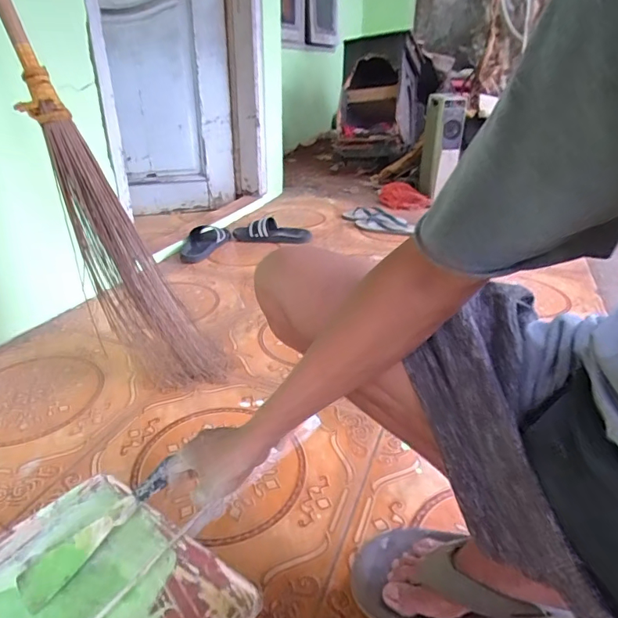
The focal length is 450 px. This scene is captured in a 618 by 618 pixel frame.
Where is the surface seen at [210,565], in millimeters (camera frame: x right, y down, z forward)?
(-106, 273, 499)

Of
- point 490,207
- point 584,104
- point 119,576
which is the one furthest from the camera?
point 119,576

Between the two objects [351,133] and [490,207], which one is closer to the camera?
[490,207]

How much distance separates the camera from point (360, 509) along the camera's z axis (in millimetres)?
628

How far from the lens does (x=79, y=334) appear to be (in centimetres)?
100.7

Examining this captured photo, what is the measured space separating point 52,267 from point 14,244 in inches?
4.06

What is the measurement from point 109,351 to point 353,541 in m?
0.621

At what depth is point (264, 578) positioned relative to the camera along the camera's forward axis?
54.1 centimetres

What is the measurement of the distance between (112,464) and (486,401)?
0.552 m

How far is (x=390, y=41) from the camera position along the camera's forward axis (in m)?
2.524

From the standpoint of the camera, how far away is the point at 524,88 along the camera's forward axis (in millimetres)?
246

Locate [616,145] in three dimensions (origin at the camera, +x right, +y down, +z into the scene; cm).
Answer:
(14.3, -7.7, 21.8)

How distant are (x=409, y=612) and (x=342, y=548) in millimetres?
107

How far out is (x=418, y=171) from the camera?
2.145 metres

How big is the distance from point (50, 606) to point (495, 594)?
452 mm

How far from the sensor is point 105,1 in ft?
5.485

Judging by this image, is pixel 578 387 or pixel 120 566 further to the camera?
pixel 120 566

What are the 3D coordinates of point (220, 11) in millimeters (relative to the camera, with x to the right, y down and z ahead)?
(-336, -1125, 1637)

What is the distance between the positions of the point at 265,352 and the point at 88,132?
2.356 ft

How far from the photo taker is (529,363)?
0.427 metres

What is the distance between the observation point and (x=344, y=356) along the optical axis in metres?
0.408

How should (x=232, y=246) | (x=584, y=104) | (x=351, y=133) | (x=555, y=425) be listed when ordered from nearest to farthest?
(x=584, y=104), (x=555, y=425), (x=232, y=246), (x=351, y=133)

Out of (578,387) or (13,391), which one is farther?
(13,391)
